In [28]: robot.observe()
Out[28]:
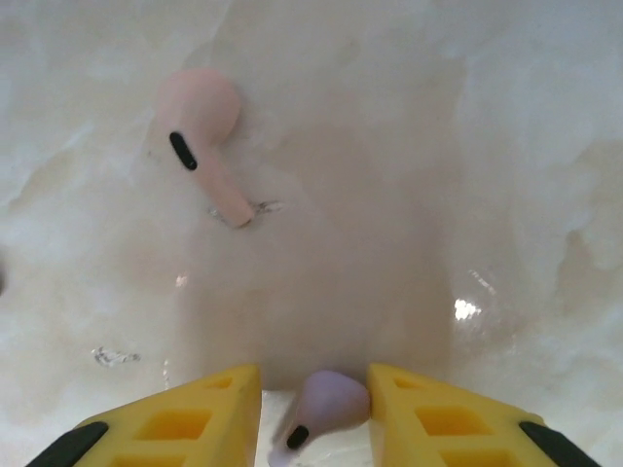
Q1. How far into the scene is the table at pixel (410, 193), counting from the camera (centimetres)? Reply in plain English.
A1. The camera sees the table at pixel (410, 193) at a depth of 8.3 centimeters.

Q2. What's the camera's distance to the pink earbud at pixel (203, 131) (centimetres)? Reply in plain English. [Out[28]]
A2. The pink earbud at pixel (203, 131) is at a depth of 7.5 centimeters.

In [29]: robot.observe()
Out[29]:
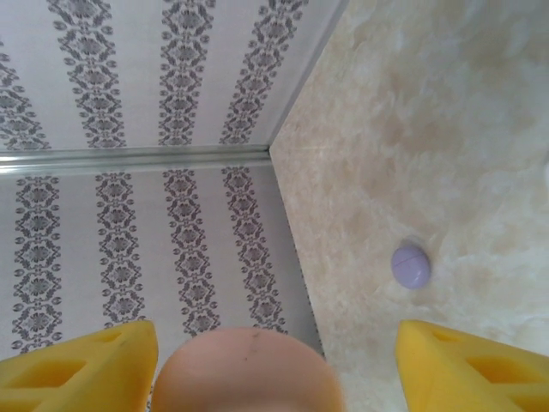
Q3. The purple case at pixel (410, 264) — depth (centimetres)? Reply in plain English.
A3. The depth at the purple case at pixel (410, 264) is 37.8 centimeters.

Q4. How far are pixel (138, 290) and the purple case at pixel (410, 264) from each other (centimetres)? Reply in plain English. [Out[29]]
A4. In the real scene, pixel (138, 290) and the purple case at pixel (410, 264) are separated by 49.5 centimeters, point to point.

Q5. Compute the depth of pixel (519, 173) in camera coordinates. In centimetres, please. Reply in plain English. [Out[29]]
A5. The depth of pixel (519, 173) is 27.8 centimeters.

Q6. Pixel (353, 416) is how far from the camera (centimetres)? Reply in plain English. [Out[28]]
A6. The z-distance from the camera to pixel (353, 416) is 8.7 centimeters.

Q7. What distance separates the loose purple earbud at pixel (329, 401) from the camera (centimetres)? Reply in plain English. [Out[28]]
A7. The image puts the loose purple earbud at pixel (329, 401) at a depth of 8.6 centimeters.

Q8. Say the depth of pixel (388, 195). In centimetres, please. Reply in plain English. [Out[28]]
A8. Pixel (388, 195) is at a depth of 8.3 centimeters.

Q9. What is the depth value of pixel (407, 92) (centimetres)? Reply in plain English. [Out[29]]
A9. The estimated depth of pixel (407, 92) from the camera is 38.1 centimeters.

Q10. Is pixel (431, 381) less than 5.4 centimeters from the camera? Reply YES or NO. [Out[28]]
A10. NO

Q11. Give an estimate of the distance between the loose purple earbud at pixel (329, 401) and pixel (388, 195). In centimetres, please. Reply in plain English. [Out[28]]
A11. From the loose purple earbud at pixel (329, 401) to pixel (388, 195) it is 4.8 centimeters.

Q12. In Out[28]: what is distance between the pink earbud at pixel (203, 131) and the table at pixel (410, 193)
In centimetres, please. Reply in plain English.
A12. The table at pixel (410, 193) lies at a distance from the pink earbud at pixel (203, 131) of about 4.5 centimeters.

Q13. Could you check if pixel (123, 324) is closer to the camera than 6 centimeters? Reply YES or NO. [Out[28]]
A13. NO

